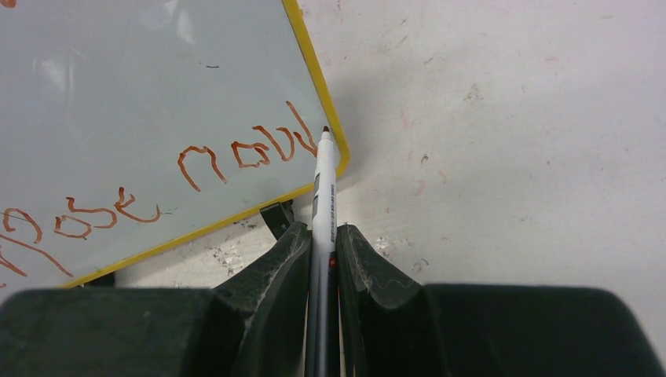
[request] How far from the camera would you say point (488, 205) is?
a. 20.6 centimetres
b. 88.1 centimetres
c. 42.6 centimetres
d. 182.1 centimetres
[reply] a
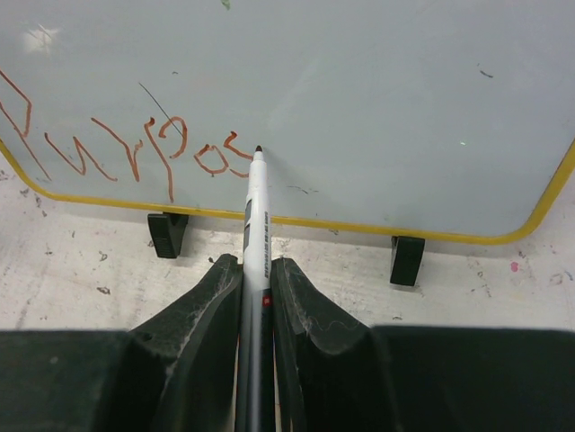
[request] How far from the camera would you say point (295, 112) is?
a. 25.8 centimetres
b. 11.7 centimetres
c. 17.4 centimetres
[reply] c
